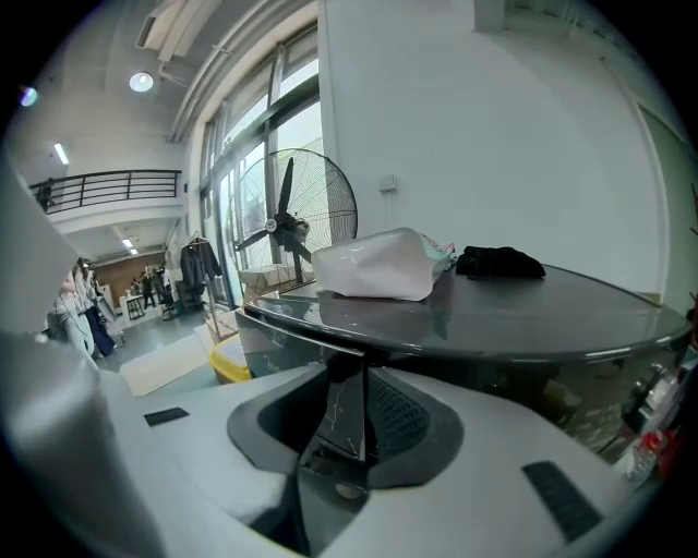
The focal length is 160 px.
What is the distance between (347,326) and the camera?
0.401 ft

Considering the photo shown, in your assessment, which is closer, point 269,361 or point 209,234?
point 269,361

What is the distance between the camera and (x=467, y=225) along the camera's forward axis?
25.93 inches

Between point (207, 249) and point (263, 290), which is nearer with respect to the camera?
point (263, 290)

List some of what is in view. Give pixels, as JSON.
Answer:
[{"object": "washing machine", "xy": [525, 310]}]

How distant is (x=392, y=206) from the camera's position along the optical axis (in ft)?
2.673

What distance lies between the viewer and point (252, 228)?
196.1cm

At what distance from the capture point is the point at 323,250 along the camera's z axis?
218 millimetres

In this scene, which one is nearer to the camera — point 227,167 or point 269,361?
point 269,361

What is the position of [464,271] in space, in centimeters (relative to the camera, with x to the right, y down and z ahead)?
(19.5, -2.0, 24.7)

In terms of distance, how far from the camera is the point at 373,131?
2.415 ft

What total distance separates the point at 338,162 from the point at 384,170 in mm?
309

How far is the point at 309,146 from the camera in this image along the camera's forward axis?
4.331 ft

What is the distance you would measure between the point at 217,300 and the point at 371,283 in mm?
4138

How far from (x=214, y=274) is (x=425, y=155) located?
3.502 metres

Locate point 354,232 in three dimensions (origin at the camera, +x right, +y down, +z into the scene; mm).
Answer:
(24, -218, 681)

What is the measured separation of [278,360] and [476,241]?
886mm

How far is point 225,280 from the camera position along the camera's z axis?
2641 millimetres
